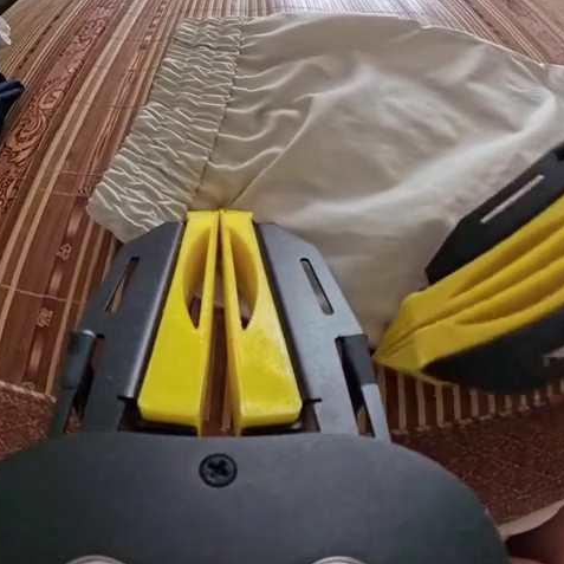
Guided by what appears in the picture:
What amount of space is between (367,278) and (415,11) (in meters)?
0.459

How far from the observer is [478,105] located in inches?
10.32

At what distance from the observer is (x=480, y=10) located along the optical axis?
0.397 meters

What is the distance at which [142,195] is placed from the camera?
0.607ft

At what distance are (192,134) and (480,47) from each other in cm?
35.6

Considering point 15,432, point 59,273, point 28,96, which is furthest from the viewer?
point 28,96

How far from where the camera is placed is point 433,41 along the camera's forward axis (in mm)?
280

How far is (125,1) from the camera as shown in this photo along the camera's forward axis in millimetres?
375

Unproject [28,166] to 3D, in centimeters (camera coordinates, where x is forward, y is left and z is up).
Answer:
(24.8, 24.4, 10.5)

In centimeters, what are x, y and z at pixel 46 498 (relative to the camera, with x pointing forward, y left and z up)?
(4.1, 3.6, -3.9)

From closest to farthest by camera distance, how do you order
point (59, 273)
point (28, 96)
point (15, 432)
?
point (15, 432), point (59, 273), point (28, 96)

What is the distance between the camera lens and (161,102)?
21.5cm

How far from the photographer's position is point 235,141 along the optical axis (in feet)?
0.690

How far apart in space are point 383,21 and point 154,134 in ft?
0.847

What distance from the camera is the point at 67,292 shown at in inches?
8.18

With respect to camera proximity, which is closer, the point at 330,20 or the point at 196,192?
the point at 196,192

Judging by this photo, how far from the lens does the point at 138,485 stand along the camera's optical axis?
0.157 ft

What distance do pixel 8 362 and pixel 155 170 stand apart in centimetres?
17.5

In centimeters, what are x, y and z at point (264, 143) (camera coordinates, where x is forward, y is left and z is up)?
(21.1, 1.0, 9.2)

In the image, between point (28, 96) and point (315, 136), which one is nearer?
point (315, 136)

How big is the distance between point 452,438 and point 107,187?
262 millimetres

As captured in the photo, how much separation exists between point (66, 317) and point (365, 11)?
51.6cm

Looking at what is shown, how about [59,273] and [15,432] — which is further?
[59,273]
